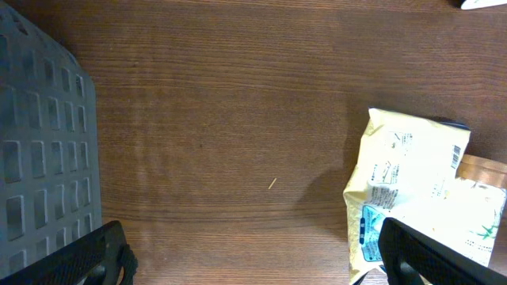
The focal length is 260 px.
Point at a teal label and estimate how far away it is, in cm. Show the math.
Pixel: (372, 220)
Edges: (369, 260), (373, 208)
Size in pixels = sqrt((373 - 369)^2 + (260 - 208)^2) = 52 px
Real size ≈ 5.4 cm
Distance = focal length * real size / size in pixels = 260 * 5.4 / 52 = 27.0 cm
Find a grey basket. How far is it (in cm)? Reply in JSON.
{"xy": [50, 190], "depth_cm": 21.6}
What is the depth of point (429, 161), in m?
0.284
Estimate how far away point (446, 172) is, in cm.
28.0
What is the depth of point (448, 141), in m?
0.280
